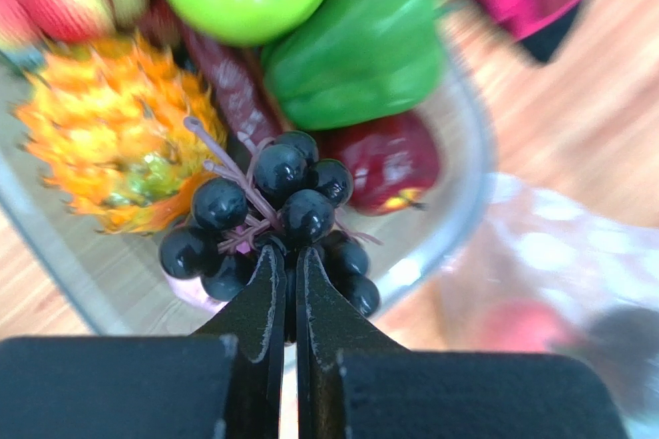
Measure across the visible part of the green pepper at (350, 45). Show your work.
Actual size ≈ 8.4 cm
Endpoints: (264, 47), (442, 43)
Apparent size = √((442 - 264)² + (47 - 43)²) = 178 px
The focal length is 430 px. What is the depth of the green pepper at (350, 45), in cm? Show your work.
Distance = focal length · actual size / apparent size = 430 · 8.4 / 178 = 20.3 cm
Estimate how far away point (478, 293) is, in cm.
33.3
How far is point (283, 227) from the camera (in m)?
0.143
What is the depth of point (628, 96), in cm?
35.0
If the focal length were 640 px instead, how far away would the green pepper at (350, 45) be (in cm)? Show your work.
Distance = focal length · actual size / apparent size = 640 · 8.4 / 178 = 30.2 cm
